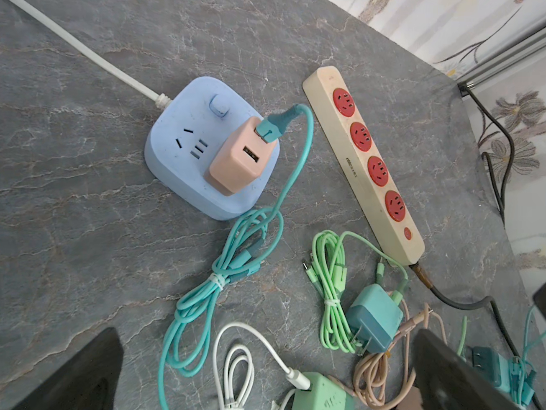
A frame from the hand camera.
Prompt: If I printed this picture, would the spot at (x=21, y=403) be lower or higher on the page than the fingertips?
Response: Lower.

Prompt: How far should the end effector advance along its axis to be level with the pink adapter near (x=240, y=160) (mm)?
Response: 103 millimetres.

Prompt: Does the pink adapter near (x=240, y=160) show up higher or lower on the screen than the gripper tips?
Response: Higher.

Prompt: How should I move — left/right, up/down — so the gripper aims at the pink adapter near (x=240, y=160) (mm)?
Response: 19 millimetres left / 21 millimetres up.

